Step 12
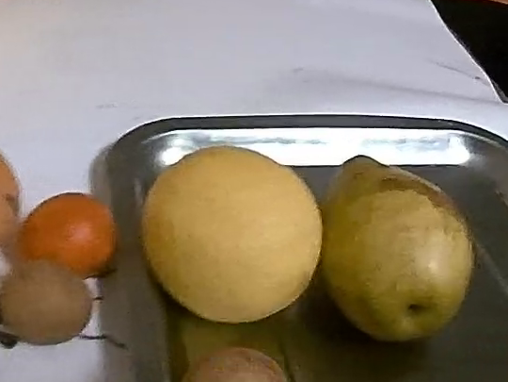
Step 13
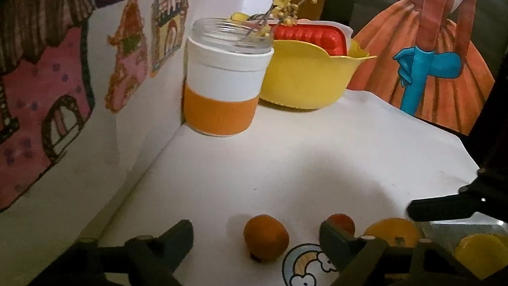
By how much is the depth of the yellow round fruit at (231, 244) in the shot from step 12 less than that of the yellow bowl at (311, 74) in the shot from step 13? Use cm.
7.7 centimetres

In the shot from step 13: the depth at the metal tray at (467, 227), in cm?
21.6 centimetres

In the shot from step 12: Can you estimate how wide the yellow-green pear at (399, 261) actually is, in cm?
5.1 centimetres

